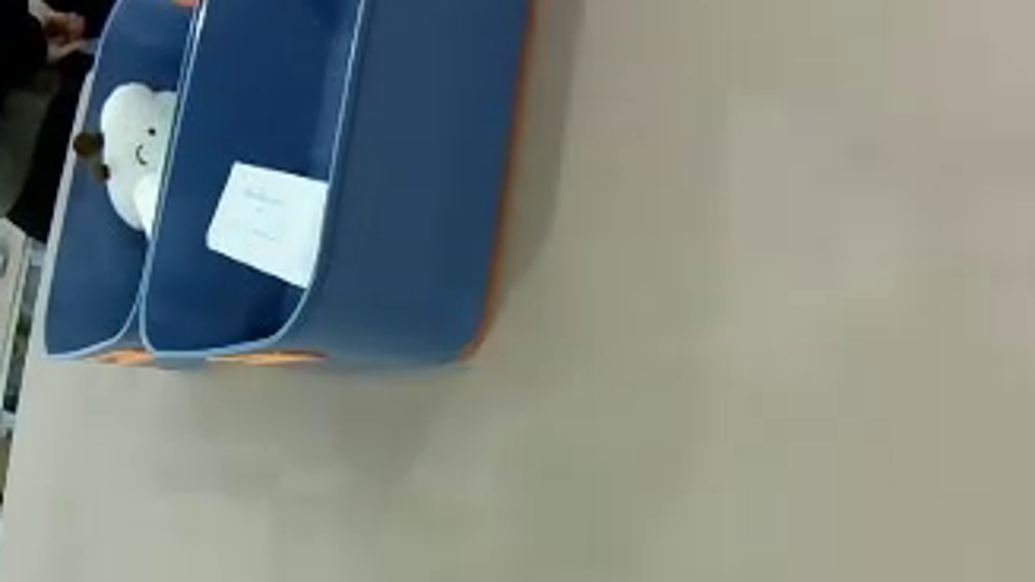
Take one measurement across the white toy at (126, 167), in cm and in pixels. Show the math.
Actual size ~ 9.3 cm
Edge pixels: (117, 214), (143, 87)
Size in the image = sqrt((143 - 117)**2 + (214 - 87)**2) = 130 px
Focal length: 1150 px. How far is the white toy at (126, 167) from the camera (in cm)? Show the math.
Depth = focal length * actual size / size in the image = 1150 * 9.3 / 130 = 82.3 cm
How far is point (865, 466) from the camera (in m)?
0.347
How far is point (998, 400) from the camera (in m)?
0.312
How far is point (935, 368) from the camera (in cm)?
33.2
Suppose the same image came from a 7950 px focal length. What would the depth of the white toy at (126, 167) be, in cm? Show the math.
Depth = focal length * actual size / size in the image = 7950 * 9.3 / 130 = 568.7 cm
